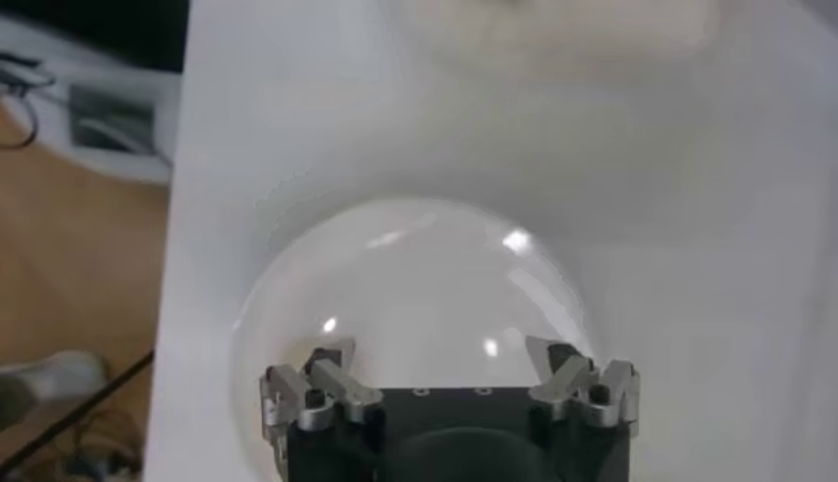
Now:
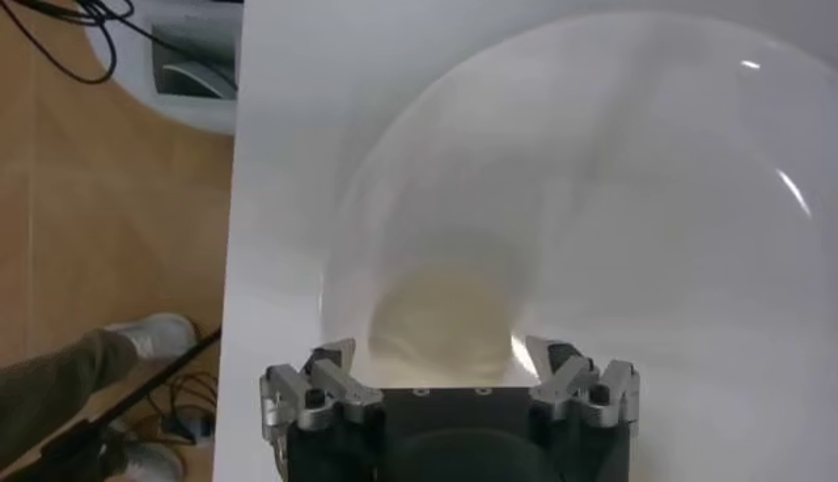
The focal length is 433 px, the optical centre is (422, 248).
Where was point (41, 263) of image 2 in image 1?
out of view
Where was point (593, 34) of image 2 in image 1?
[398, 207]
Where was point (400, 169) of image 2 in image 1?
[280, 283]
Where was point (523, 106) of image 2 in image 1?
[358, 245]
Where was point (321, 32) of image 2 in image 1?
[228, 186]
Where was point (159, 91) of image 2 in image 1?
[74, 145]
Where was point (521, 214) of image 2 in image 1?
[361, 309]
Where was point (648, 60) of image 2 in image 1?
[430, 223]
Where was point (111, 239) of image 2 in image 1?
[10, 278]
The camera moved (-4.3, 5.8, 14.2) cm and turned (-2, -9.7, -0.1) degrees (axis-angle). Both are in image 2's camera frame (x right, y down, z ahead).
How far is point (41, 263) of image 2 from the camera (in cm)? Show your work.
In image 1: out of view, so can't triangulate
Depth ≈ 114.4 cm
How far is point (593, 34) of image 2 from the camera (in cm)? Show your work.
In image 1: (398, 207)
Lens distortion: small
Without the rotation = (398, 207) rotated by (2, 9.7, 0.1) degrees = (472, 191)
Parallax in y = 191 - 34 = 157 px
Pixels from centre = 191 - 248 = -57 px
Depth = (focal length * move down - pixels from centre * move ahead) / parallax = (433 * 5.8 - (-57) * 14.2) / 157 = (2511.4 - (-809.4)) / 157 = 3320.8 / 157 = 21.2 cm
